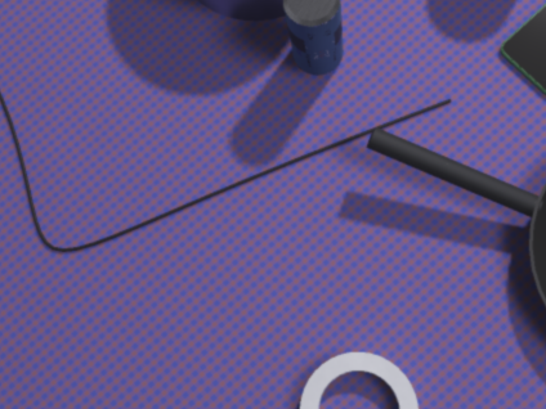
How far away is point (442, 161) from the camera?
0.838 m

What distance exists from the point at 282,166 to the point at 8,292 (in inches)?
12.08

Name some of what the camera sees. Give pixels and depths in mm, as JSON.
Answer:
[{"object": "can", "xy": [314, 23], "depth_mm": 806}]

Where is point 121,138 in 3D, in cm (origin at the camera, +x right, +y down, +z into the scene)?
(-15.9, -7.0, 94.0)

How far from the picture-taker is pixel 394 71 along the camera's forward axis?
92.7cm

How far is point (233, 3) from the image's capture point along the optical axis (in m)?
0.914

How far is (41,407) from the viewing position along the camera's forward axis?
2.911ft

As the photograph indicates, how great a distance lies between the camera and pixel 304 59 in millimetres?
896

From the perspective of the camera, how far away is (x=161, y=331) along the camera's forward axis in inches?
35.12

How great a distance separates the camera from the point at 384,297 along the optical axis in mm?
878

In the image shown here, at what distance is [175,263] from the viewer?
0.905m

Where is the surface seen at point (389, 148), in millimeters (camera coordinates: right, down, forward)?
(109, -53, 837)
